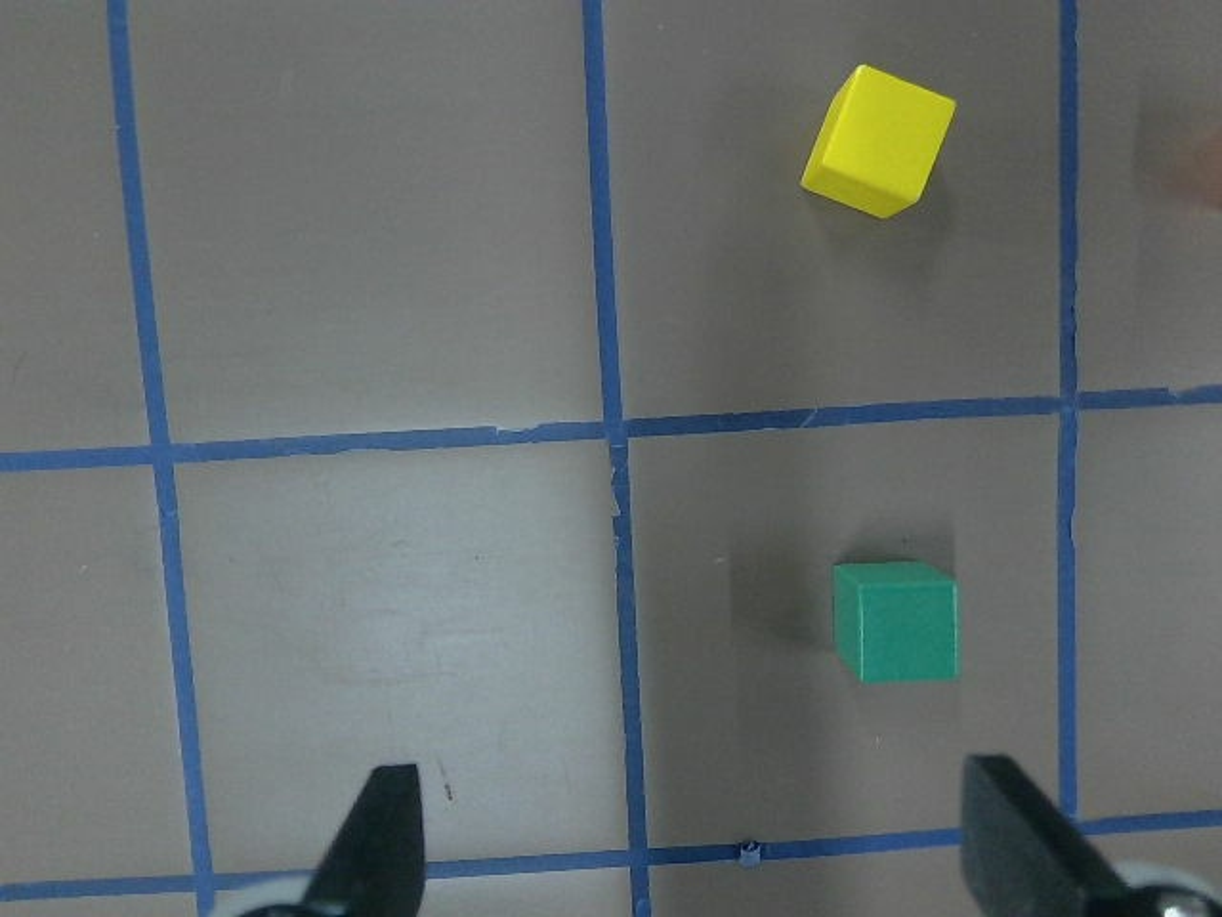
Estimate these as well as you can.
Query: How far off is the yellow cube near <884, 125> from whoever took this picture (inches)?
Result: approximately 16.1 in
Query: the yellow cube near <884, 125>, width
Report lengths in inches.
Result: approximately 2.1 in
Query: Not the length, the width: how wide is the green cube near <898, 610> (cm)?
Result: approximately 6.1 cm
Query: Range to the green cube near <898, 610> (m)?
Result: approximately 0.430 m
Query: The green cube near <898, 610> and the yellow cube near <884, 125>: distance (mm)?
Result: approximately 229 mm
